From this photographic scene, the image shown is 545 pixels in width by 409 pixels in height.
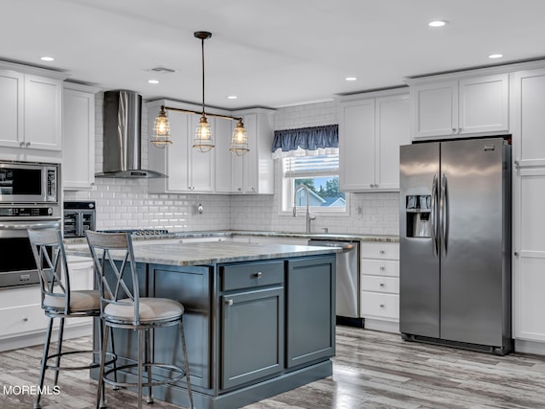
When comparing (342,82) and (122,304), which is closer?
(122,304)

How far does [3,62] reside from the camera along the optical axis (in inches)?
201

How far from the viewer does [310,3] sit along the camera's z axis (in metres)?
3.72

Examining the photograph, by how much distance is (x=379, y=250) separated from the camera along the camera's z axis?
591 centimetres

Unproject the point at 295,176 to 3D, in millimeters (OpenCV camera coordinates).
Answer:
(289, -350, 7493)

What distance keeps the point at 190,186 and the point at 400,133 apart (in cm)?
254

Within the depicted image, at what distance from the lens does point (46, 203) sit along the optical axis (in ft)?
17.6

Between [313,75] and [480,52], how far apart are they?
1.57 m

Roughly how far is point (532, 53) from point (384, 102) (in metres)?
1.71

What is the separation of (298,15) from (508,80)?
223 centimetres

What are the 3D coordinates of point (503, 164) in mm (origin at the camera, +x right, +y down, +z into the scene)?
(1925, -335, 4966)

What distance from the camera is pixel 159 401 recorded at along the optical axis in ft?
12.3

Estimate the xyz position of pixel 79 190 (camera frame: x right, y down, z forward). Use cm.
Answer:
(-197, -15, 608)

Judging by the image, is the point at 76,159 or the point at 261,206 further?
the point at 261,206

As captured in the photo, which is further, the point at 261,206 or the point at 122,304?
the point at 261,206

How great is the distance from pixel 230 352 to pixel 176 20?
224 cm

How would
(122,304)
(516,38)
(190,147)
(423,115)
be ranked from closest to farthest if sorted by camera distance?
(122,304)
(516,38)
(423,115)
(190,147)

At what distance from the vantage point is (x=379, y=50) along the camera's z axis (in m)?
4.80

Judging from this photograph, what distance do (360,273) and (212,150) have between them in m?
2.49

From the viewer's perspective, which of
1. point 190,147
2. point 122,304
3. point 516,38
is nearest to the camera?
point 122,304

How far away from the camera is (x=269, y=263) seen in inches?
150

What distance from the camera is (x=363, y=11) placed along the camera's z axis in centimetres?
387

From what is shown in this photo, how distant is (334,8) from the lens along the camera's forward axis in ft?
12.5
